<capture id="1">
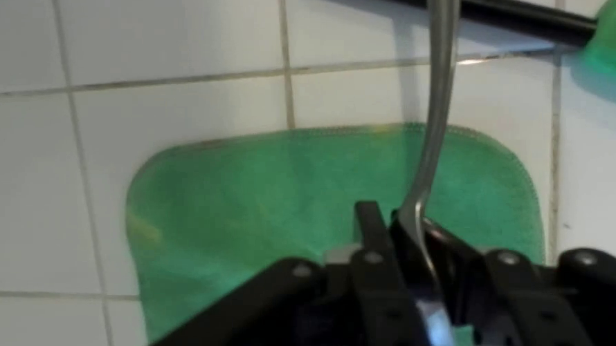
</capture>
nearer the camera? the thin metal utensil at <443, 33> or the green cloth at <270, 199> The thin metal utensil sits closer.
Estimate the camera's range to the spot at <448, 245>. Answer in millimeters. I'd estimate 134 millimetres.
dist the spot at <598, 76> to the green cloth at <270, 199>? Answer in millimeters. The distance is about 147 millimetres.
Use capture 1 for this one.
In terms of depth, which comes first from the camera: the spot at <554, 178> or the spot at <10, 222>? The spot at <554, 178> is in front.
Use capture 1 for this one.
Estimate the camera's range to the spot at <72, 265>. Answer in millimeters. I'd say 277 millimetres.
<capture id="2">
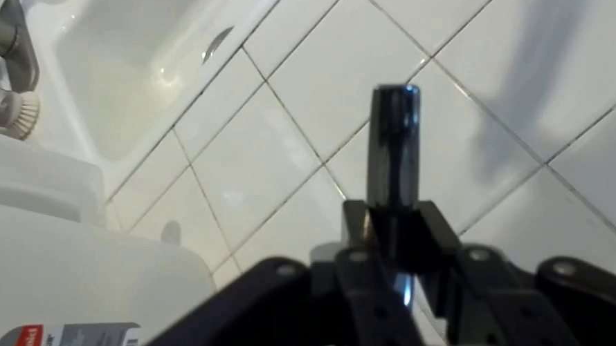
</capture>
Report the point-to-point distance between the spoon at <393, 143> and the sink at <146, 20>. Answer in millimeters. That's roughly 718 millimetres.
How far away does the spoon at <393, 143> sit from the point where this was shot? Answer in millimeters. The camera is 161 millimetres from the spoon at <393, 143>.
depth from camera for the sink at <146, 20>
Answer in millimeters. Its depth is about 784 millimetres.
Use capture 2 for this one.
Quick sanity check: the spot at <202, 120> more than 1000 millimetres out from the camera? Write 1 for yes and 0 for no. 0
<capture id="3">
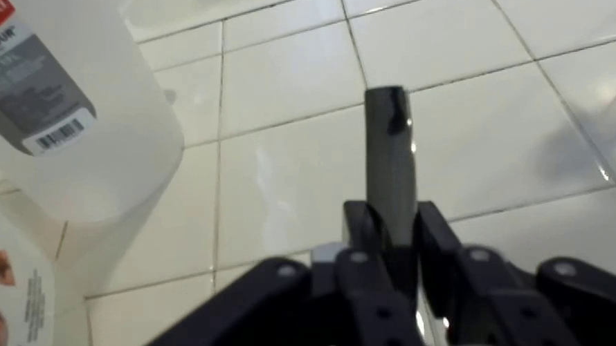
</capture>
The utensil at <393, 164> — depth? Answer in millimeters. I'd say 160 millimetres.
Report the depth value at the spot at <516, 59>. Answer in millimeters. 346 millimetres, roughly.
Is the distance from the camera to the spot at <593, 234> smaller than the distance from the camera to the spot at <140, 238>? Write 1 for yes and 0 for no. 1
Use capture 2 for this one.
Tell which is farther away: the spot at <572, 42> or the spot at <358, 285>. The spot at <572, 42> is the farther one.
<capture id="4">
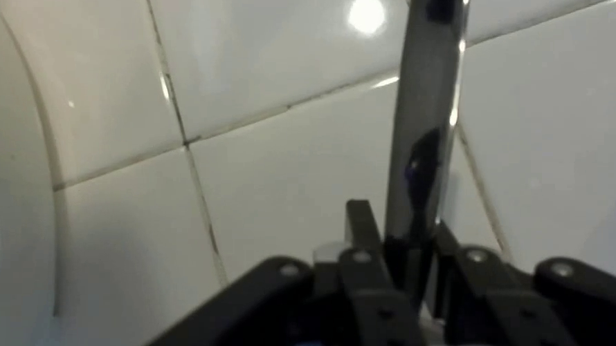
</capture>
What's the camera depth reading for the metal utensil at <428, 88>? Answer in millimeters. 127 millimetres, roughly.
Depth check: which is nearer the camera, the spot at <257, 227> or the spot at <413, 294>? It looks like the spot at <413, 294> is nearer.
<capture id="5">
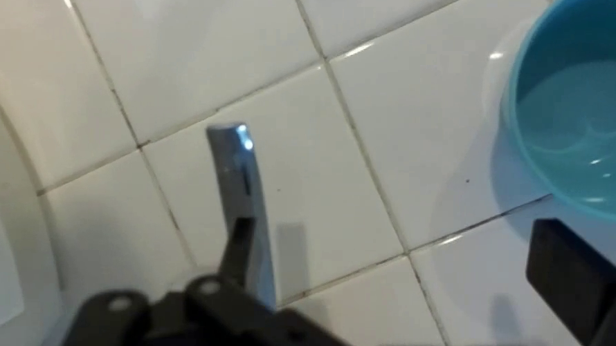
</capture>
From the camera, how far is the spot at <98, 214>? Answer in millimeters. It's roughly 285 millimetres from the lens.
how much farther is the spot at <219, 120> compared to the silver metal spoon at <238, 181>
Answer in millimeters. 91 millimetres farther.
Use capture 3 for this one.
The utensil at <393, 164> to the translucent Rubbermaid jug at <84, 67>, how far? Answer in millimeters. ~194 millimetres
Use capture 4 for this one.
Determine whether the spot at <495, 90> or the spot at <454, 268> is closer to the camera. The spot at <454, 268> is nearer.
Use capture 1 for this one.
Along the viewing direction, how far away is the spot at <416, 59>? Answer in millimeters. About 216 millimetres.
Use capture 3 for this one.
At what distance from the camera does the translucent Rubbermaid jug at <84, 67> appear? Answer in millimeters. That's 273 millimetres.
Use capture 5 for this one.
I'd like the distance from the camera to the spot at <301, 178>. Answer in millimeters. 272 millimetres, roughly.
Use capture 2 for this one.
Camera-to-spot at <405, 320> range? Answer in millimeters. Close to 95 millimetres.
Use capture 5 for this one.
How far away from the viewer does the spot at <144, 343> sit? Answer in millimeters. That's 105 millimetres.
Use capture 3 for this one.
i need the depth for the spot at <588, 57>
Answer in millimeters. Maybe 332 millimetres.
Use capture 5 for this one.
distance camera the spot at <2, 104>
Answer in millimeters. Looks like 285 millimetres.
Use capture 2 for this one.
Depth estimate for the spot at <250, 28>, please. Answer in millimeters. Maybe 482 millimetres.
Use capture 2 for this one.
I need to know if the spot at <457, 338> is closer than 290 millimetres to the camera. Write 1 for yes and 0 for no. 1
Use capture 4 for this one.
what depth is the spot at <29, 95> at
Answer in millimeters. It's 225 millimetres away.
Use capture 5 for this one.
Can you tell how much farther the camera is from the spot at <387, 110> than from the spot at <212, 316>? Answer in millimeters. About 160 millimetres.
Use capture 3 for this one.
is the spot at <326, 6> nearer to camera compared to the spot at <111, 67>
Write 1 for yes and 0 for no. 0
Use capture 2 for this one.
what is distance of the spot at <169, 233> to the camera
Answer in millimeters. Depth: 481 millimetres.
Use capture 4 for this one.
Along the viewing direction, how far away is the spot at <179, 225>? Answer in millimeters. I'd estimate 220 millimetres.
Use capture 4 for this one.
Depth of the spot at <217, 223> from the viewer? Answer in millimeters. About 217 millimetres from the camera.
